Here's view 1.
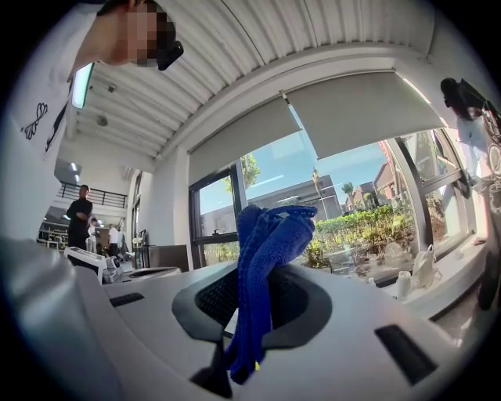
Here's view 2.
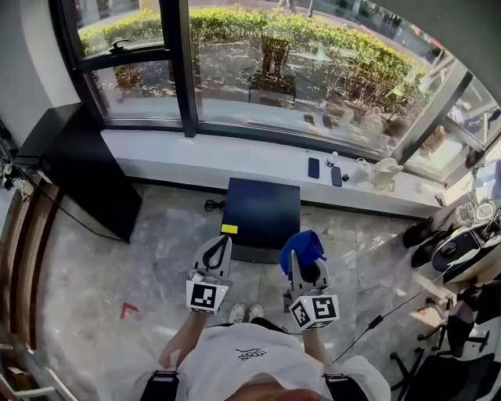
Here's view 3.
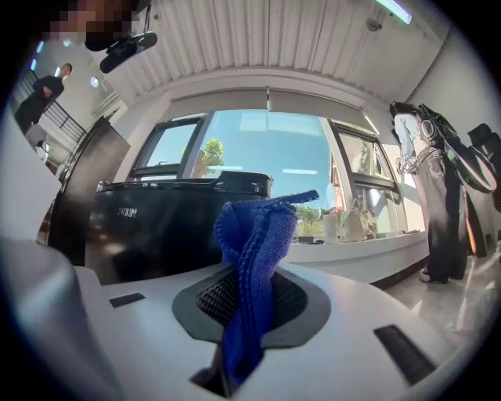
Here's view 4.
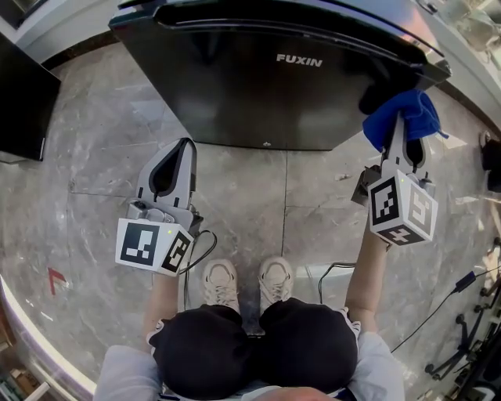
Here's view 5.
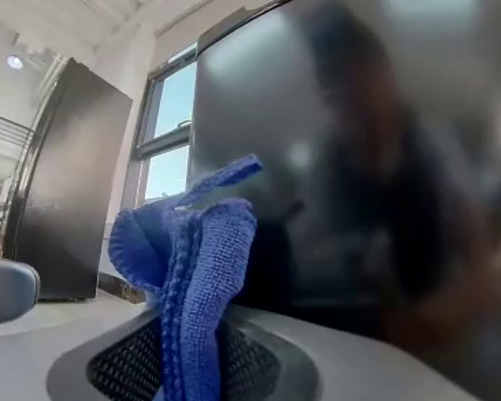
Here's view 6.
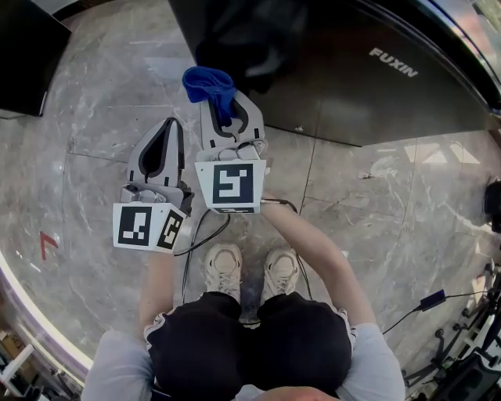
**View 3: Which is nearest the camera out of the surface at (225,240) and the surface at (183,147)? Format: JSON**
{"estimate": "surface at (225,240)"}

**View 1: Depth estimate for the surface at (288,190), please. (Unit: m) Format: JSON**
{"estimate_m": 1.11}

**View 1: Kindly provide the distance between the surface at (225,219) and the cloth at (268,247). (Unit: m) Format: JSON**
{"estimate_m": 1.38}

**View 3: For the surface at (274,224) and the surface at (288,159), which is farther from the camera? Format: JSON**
{"estimate": "surface at (288,159)"}

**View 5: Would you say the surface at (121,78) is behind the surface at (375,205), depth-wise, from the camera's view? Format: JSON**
{"estimate": true}

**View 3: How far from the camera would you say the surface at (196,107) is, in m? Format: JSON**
{"estimate_m": 1.38}

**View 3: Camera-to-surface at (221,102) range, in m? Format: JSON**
{"estimate_m": 1.37}

